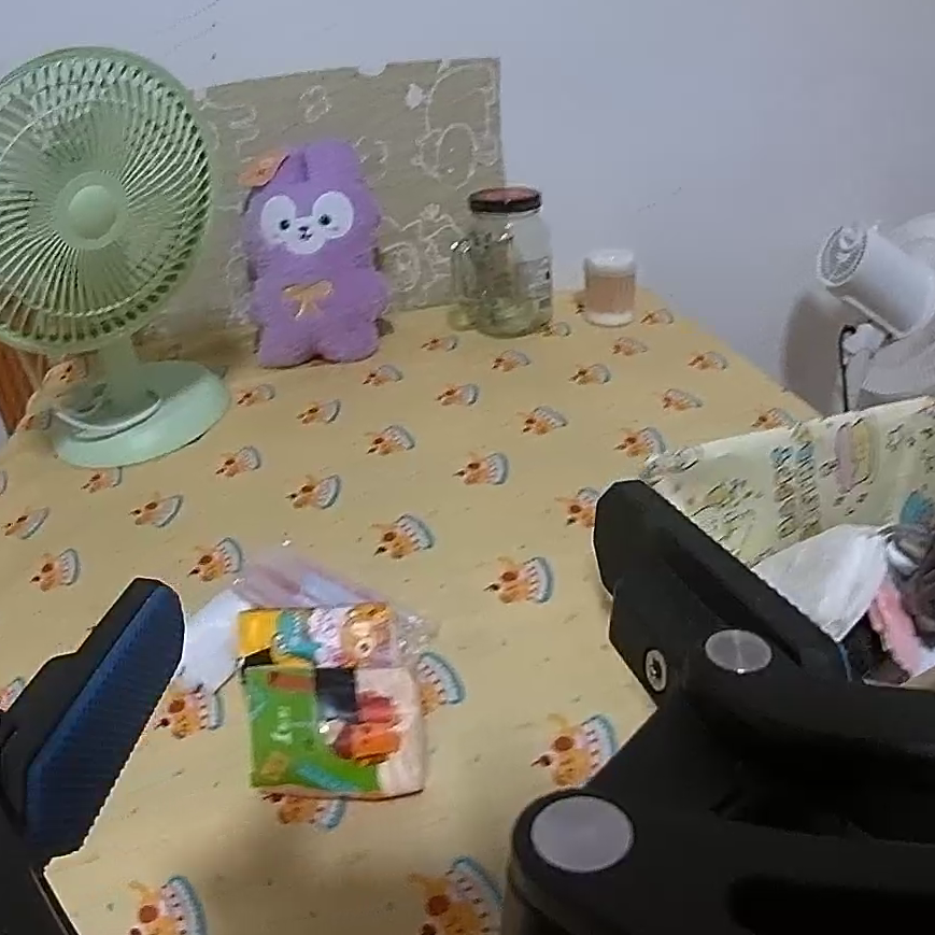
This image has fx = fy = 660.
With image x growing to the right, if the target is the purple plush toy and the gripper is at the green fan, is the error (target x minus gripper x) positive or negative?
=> positive
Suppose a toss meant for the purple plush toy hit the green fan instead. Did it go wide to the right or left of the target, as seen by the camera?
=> left
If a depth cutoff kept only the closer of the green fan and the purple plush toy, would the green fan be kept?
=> yes
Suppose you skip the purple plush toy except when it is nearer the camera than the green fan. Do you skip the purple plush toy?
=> yes
